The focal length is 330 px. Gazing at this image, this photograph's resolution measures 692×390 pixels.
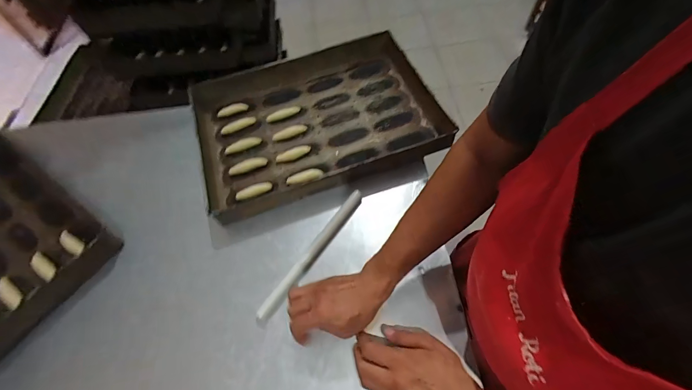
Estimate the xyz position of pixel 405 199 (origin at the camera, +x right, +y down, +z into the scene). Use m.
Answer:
(0.117, 0.008, 0.634)

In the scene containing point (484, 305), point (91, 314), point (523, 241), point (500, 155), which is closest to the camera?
point (523, 241)

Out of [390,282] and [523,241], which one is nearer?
[523,241]

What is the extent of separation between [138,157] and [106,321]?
0.35 metres

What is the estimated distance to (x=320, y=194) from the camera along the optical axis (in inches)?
25.39

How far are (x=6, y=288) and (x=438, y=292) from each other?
77.3 cm

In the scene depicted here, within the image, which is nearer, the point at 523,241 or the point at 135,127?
the point at 523,241

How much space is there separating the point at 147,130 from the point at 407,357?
2.398 ft

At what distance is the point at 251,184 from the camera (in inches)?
26.61

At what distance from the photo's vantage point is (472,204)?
1.459ft

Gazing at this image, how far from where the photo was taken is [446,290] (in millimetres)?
551

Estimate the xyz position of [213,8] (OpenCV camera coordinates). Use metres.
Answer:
(-0.401, -0.564, 0.990)

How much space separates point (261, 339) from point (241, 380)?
0.06m

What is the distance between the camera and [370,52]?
2.685 ft

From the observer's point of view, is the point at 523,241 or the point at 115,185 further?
the point at 115,185

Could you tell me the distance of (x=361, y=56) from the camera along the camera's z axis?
2.680 feet

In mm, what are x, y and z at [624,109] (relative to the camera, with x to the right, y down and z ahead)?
(160, -49, 187)

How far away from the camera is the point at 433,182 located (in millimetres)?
455

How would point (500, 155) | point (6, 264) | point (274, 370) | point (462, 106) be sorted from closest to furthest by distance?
point (500, 155)
point (274, 370)
point (6, 264)
point (462, 106)

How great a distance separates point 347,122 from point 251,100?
239 mm

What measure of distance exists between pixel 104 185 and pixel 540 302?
2.562 ft

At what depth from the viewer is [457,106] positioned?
6.790 feet

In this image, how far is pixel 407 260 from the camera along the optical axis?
0.46 m
